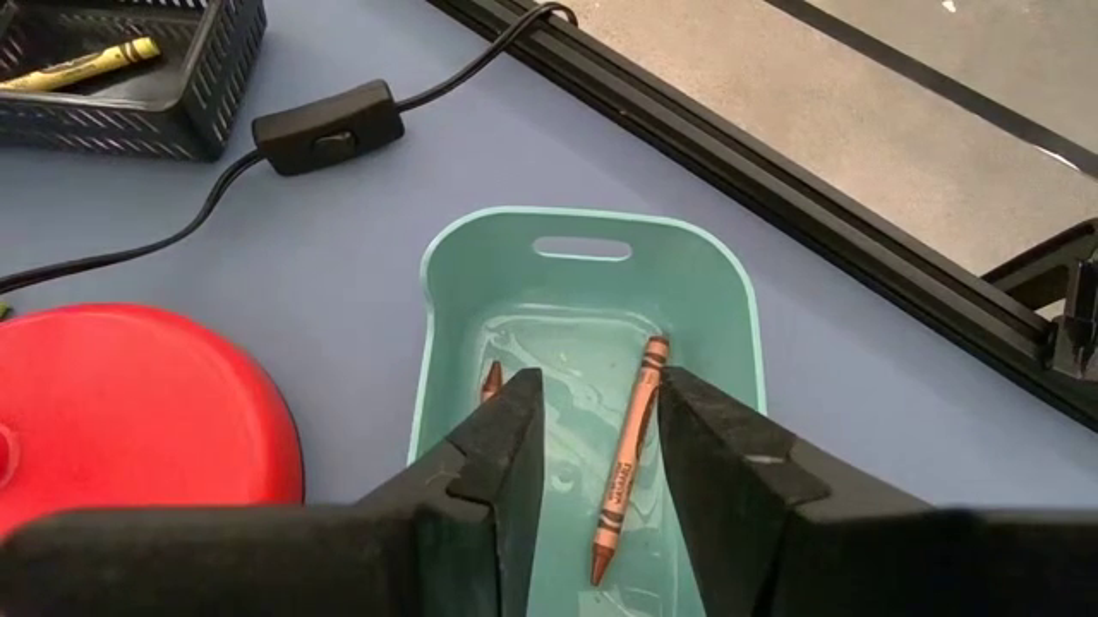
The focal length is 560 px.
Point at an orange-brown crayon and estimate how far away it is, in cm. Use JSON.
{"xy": [627, 455], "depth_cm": 20.3}
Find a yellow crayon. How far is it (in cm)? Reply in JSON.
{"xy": [78, 64], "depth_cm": 26.1}
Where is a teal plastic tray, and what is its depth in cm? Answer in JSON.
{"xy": [721, 326], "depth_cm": 18.8}
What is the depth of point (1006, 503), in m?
0.209
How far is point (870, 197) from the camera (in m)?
1.222
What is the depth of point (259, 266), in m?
0.237
